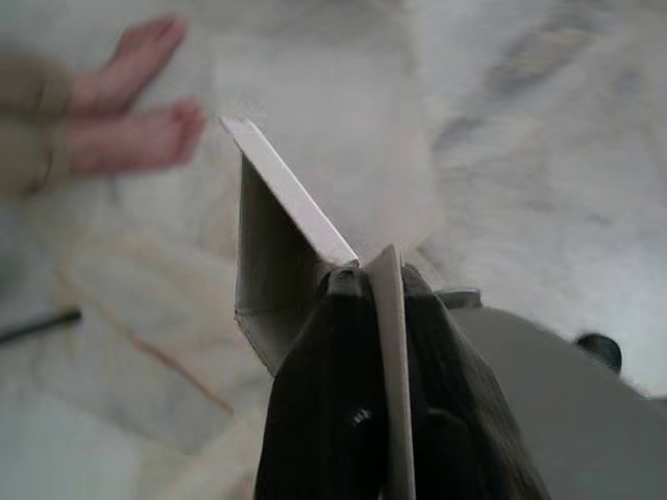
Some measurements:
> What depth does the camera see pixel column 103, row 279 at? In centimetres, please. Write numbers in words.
eighty centimetres
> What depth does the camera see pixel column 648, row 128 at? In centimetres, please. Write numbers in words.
sixty-one centimetres
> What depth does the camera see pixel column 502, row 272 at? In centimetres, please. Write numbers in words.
sixty-three centimetres
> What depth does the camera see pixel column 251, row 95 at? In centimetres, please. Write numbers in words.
seventy-one centimetres
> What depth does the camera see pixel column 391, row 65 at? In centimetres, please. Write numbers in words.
sixty-seven centimetres
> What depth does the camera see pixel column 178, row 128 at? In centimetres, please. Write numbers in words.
seventy-two centimetres
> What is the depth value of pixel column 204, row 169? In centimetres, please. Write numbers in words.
seventy-two centimetres
